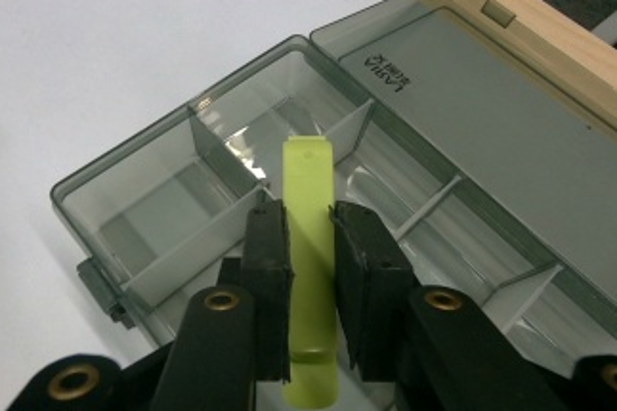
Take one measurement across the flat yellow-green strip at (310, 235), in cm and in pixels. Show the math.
Real size ≈ 6.8 cm
Edge pixels: (310, 136), (310, 408)
Size in the image = 408 − 136 = 272 px
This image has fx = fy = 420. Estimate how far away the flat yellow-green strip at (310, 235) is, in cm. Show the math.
Distance = focal length × real size ÷ size in the image = 420 × 6.8 ÷ 272 = 10.5 cm
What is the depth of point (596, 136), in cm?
22.9
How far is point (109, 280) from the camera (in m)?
0.141
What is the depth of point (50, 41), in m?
0.237
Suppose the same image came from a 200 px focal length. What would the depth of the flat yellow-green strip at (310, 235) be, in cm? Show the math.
Distance = focal length × real size ÷ size in the image = 200 × 6.8 ÷ 272 = 5.0 cm
